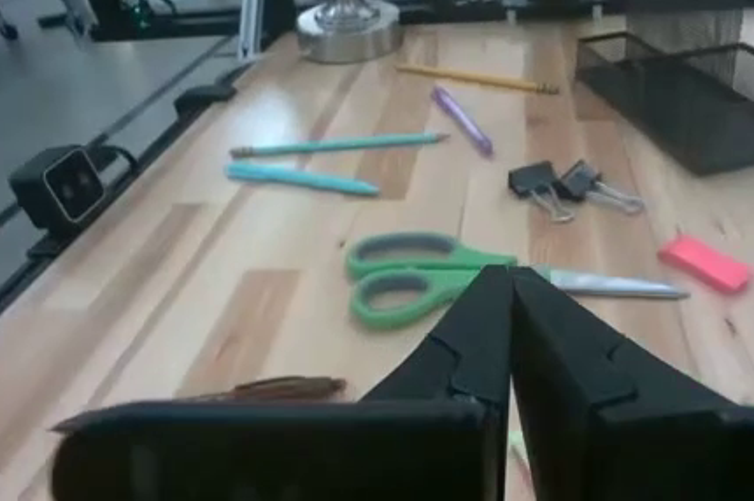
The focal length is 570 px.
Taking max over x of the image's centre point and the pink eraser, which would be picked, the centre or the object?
The object
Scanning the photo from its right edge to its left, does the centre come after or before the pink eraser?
After
